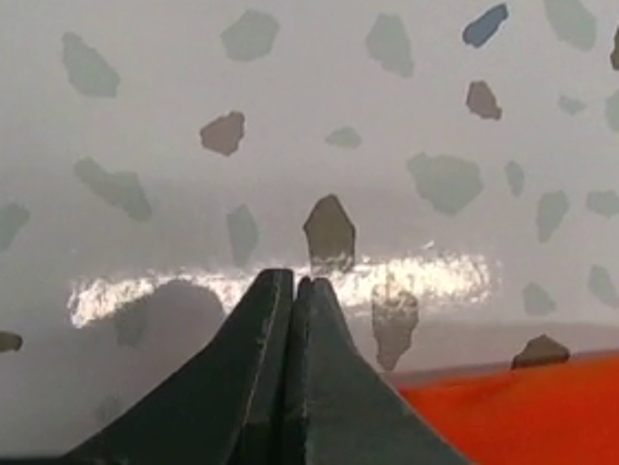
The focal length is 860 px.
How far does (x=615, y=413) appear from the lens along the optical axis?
0.21 meters

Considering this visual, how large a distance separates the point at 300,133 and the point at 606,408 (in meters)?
0.10

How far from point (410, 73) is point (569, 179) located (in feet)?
0.17

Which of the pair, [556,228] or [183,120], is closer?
[183,120]

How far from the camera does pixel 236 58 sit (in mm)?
191

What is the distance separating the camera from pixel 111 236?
0.18 m

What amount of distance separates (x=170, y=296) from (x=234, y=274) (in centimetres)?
1.4

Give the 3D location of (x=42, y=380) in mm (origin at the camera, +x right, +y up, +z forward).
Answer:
(-52, -28, 173)

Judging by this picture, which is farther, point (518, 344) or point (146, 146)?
point (518, 344)

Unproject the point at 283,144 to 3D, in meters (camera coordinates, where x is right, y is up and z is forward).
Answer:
(-0.006, 0.020, 0.193)

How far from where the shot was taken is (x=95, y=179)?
17.9 cm

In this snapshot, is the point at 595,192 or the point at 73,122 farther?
the point at 595,192

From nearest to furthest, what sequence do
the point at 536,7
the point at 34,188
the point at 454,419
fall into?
1. the point at 34,188
2. the point at 454,419
3. the point at 536,7

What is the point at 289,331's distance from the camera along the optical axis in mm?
116

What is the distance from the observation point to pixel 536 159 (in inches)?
8.45

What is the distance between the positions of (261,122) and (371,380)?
10.4cm

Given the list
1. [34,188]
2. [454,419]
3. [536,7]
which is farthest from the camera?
[536,7]

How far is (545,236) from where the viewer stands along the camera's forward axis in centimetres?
21.4

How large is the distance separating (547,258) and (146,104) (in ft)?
0.34

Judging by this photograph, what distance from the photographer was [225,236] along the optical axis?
0.19 m

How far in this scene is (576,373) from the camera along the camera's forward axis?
0.694ft

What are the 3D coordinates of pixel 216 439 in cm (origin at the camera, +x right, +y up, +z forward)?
(-0.8, -1.9, 8.1)

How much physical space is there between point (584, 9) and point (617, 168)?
44 mm
